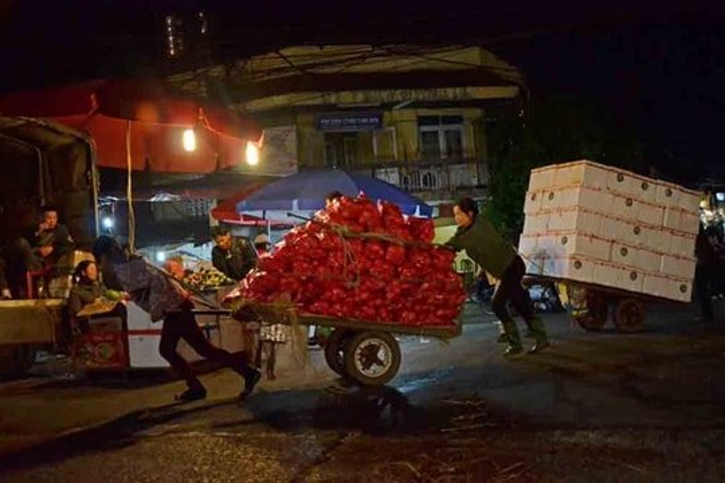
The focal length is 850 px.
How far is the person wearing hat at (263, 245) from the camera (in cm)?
1320.3
